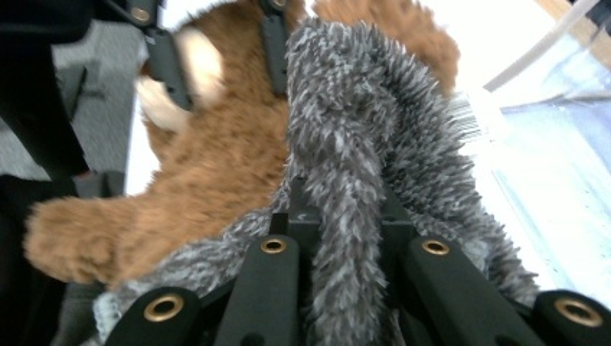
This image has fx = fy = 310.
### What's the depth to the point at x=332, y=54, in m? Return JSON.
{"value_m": 0.094}

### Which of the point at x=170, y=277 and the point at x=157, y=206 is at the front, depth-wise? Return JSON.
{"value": "point at x=170, y=277"}

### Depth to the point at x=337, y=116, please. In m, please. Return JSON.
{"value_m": 0.087}

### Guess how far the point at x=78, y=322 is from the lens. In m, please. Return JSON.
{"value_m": 0.263}

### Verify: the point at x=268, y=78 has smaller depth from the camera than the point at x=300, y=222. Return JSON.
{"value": false}

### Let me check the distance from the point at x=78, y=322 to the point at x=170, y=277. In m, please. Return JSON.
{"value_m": 0.258}

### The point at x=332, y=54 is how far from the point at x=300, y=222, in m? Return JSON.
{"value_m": 0.052}

